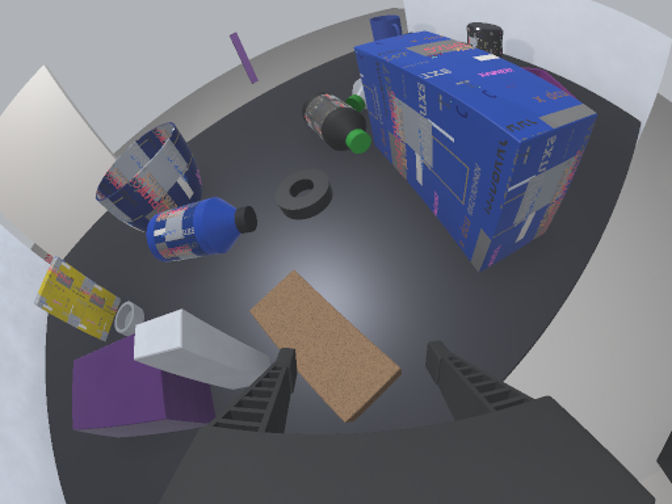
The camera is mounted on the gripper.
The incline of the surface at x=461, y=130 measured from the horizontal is 90°.
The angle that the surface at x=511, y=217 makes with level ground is 90°.
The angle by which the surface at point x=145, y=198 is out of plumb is 4°.
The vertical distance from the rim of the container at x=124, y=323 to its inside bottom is 1.5 cm.
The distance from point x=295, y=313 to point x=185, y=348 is 10.5 cm.
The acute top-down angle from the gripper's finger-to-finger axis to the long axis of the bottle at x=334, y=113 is 66°.
